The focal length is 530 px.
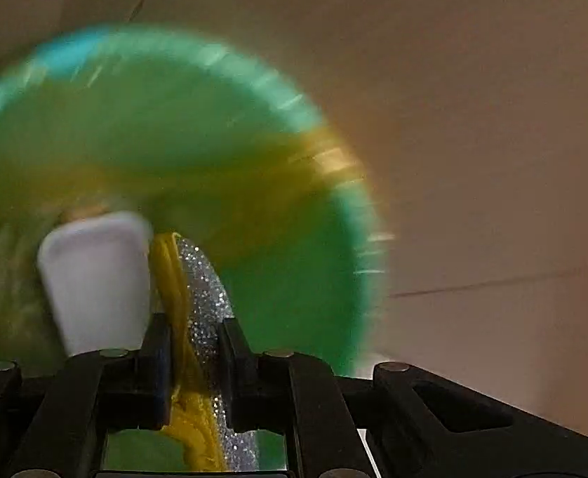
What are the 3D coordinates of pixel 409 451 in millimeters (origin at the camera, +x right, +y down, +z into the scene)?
(20, 34, 80)

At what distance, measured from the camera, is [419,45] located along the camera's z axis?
293 mm

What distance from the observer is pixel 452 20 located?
0.866 ft

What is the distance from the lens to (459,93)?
314mm

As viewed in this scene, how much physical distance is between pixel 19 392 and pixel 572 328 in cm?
50.1

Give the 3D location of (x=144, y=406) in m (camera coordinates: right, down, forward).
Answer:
(-0.027, 0.032, 0.094)

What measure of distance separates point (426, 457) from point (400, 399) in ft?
0.056

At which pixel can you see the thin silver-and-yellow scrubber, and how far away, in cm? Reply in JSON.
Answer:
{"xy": [198, 302], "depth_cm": 14.1}

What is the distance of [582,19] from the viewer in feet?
0.712

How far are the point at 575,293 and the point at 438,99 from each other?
9.07 inches

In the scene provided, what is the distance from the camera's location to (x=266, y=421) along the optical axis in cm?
10.4

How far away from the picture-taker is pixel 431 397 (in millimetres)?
91

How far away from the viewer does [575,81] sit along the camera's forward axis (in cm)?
25.5

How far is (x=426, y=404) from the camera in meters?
0.091
